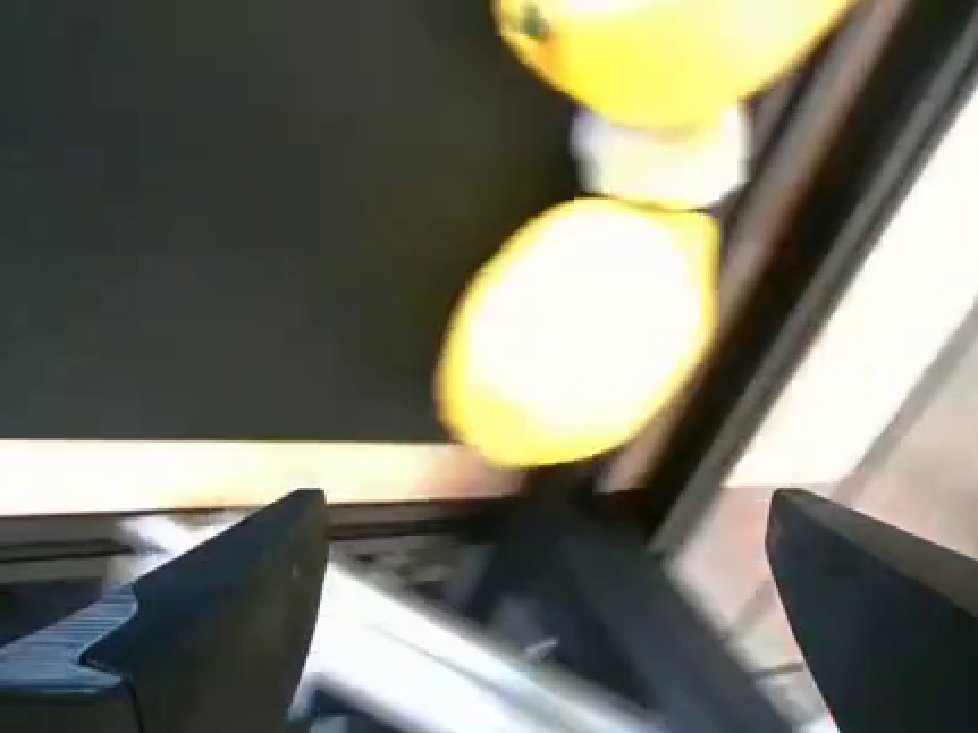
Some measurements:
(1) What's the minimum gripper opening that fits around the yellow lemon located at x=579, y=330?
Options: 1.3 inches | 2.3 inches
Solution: 2.3 inches
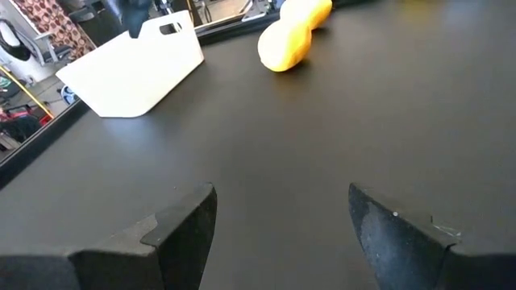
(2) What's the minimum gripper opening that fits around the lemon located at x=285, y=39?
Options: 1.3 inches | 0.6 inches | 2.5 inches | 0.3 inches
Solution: 2.5 inches
